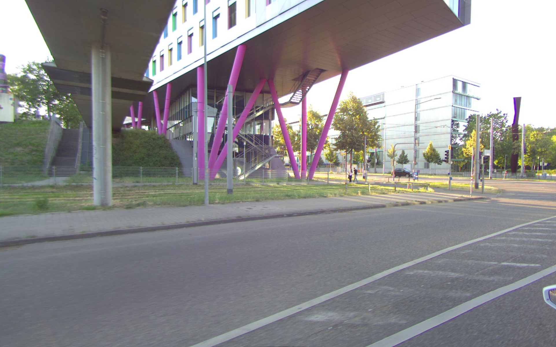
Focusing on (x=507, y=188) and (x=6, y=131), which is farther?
(x=6, y=131)

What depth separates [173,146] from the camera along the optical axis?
36999 millimetres

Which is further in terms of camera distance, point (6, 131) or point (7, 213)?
point (6, 131)

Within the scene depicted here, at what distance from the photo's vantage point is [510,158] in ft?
223

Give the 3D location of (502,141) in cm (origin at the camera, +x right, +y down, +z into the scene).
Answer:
(5546, -767, 7028)

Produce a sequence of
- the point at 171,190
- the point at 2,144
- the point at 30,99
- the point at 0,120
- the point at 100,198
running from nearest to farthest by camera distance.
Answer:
the point at 100,198 < the point at 171,190 < the point at 2,144 < the point at 0,120 < the point at 30,99

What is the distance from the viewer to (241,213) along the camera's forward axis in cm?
996

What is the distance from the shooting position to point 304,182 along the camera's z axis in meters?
29.2

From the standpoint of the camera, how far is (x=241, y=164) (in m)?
35.8

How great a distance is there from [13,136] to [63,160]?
478 cm

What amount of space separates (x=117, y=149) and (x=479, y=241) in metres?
35.3

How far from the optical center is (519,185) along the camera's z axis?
27605mm

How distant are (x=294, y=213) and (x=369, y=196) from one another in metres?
7.26

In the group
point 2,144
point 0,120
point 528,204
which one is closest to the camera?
point 528,204

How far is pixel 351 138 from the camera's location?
42783 mm

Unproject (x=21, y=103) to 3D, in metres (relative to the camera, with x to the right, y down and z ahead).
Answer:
(-36.49, -9.58, 40.96)

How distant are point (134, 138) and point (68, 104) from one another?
21.5 m

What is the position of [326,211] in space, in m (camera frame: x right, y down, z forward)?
(1.95, 1.46, 11.46)

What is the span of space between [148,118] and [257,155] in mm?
41446

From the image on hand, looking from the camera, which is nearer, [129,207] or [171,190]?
[129,207]

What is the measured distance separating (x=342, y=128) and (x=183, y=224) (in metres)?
40.3

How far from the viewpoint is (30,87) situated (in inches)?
1384

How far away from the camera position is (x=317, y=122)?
53.8m
